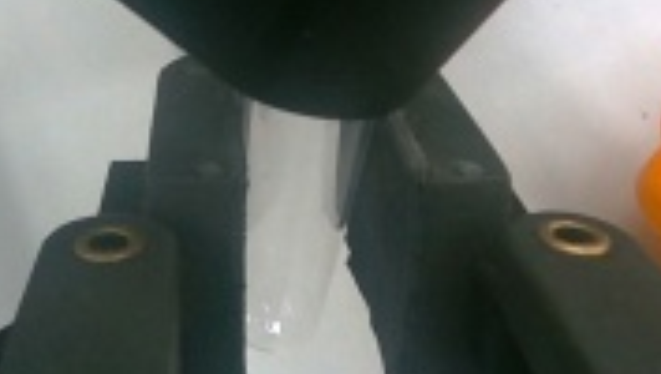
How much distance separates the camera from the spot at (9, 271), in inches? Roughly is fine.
Roughly 8 in from the viewpoint.
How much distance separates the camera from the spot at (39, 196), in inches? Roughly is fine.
Roughly 8 in from the viewpoint.
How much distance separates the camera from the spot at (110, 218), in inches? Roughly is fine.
Roughly 3 in from the viewpoint.
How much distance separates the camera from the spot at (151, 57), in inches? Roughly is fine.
Roughly 10 in from the viewpoint.
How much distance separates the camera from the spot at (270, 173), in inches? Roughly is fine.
Roughly 4 in from the viewpoint.
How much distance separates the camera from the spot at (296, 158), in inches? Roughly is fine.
Roughly 4 in from the viewpoint.
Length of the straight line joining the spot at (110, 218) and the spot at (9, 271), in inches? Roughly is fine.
Estimated: 6 in.
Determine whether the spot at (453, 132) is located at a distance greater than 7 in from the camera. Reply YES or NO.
NO.
